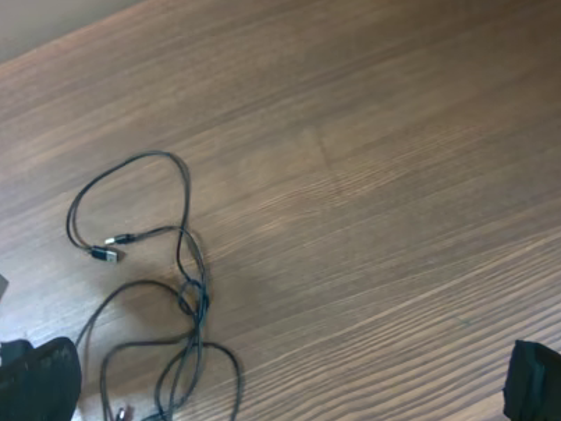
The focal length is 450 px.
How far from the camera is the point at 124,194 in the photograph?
53.1cm

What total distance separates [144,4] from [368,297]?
48.8cm

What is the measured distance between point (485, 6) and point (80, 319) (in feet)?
1.939

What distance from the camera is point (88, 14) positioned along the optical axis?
2.021ft

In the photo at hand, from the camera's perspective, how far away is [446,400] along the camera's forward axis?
0.412 metres

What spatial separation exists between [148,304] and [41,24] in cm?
40.8

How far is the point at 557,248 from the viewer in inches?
17.08

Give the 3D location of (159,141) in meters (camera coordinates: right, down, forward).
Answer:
(-0.144, -0.083, 0.546)

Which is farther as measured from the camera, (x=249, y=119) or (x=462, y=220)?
(x=249, y=119)

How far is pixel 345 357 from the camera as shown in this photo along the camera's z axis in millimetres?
438

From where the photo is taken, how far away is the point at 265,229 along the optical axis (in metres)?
0.490

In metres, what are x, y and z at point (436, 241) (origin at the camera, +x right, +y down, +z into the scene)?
(0.160, 0.032, 0.456)

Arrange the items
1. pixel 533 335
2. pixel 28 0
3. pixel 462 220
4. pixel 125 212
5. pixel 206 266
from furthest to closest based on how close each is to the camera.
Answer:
pixel 28 0, pixel 125 212, pixel 206 266, pixel 462 220, pixel 533 335

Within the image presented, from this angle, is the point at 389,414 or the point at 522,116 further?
the point at 522,116

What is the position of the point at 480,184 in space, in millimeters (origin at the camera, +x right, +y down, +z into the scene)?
(211, -27, 466)

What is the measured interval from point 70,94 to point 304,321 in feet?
1.367

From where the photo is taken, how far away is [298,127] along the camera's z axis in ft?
1.707

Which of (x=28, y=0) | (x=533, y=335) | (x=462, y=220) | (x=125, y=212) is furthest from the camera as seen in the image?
(x=28, y=0)

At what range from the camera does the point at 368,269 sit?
1.507 feet

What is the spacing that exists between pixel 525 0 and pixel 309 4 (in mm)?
264

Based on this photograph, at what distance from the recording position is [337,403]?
16.79 inches

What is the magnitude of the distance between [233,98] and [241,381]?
12.55 inches

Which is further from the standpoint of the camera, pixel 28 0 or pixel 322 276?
pixel 28 0
